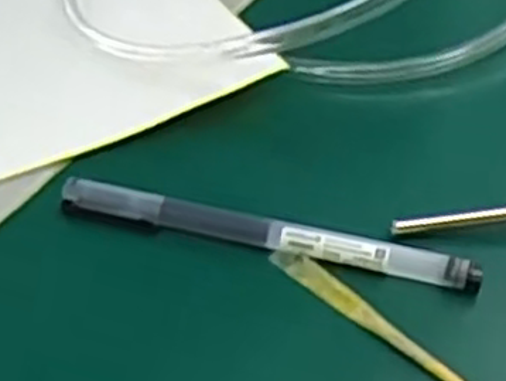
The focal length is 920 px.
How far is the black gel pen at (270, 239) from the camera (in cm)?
31.2
